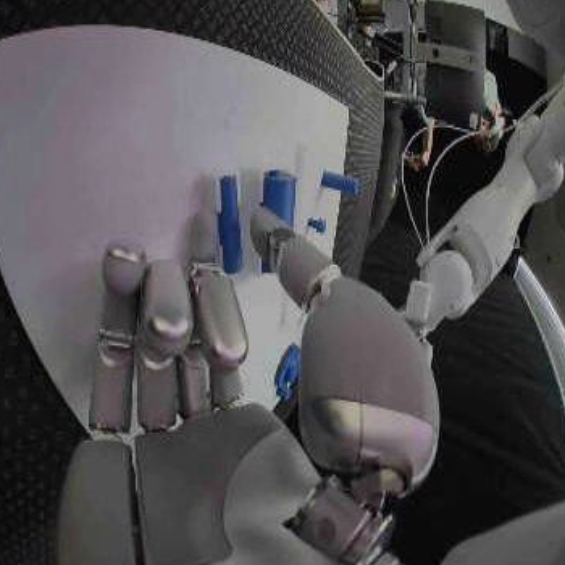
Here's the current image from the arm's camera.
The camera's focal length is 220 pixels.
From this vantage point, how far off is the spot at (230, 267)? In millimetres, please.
About 137 mm from the camera.
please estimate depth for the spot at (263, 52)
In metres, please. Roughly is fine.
About 0.13 m.
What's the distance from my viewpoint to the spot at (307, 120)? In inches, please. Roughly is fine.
It's roughly 8 in from the lens.
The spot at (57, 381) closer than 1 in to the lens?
No.
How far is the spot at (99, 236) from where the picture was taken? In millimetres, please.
Depth: 75 mm.
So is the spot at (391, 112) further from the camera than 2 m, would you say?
No.
